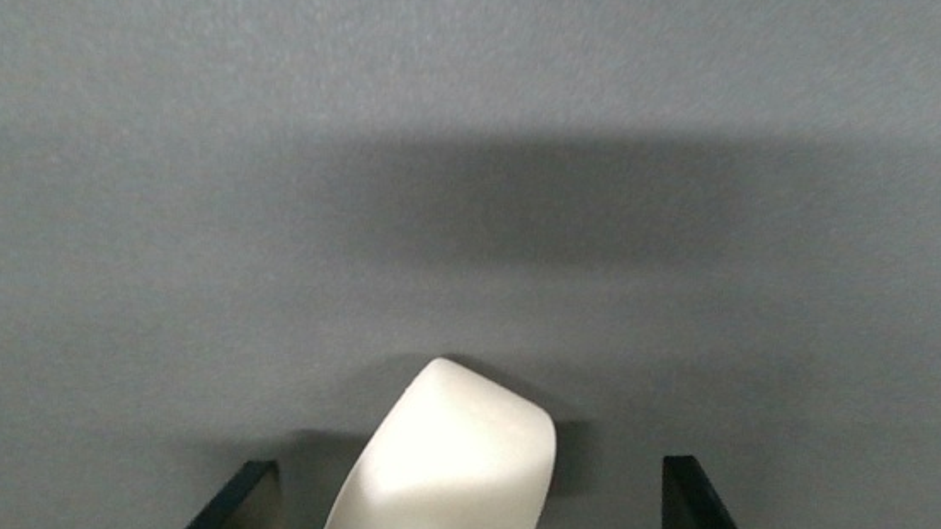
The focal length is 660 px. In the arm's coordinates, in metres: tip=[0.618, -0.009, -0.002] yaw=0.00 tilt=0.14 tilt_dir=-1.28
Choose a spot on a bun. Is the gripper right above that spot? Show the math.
Bun: at (438, 509)
Going straight down, the gripper lands at: (474, 501)
Error right in the picture ≈ -0.006 m
Error up in the picture ≈ 0.014 m
Picture right, in the arm's axes = (cos(yaw), sin(yaw)) = (cos(0.00), sin(0.00)) = (1.000, 0.000)
Picture up, in the arm's axes = (-sin(yaw), cos(yaw)) = (0.000, 1.000)
Move = error right × picture right + error up × picture up = -0.006 × (1.000, 0.000) + 0.014 × (0.000, 1.000) = (-0.006, 0.014) m
Target = tip + move = (0.618, -0.009) + (-0.006, 0.014) = (0.612, 0.005) m
Length of the move = √((-0.006)² + 0.014²) = 0.015 m
Lined up (within 0.02 m)? 0.015 < 0.02, so yes
